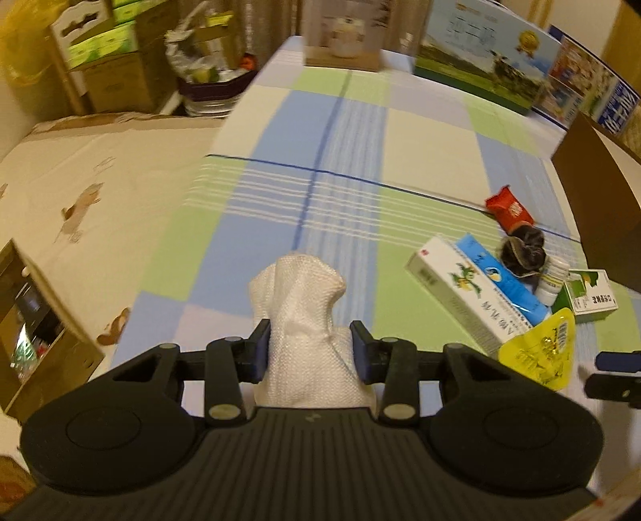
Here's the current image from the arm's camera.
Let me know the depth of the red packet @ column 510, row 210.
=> The camera's distance to the red packet @ column 510, row 210 comes out to 0.284 m.
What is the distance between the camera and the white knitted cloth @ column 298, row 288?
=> In camera coordinates, the white knitted cloth @ column 298, row 288 has a depth of 0.142 m.
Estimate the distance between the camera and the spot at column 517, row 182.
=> The camera's distance to the spot at column 517, row 182 comes out to 0.342 m.
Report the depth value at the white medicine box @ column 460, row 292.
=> The picture puts the white medicine box @ column 460, row 292 at a depth of 0.216 m.
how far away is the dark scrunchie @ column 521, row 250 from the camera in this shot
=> The dark scrunchie @ column 521, row 250 has a depth from the camera of 0.242 m.
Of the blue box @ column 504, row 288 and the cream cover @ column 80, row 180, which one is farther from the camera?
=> Between the blue box @ column 504, row 288 and the cream cover @ column 80, row 180, the one that lies farther from the camera is the cream cover.
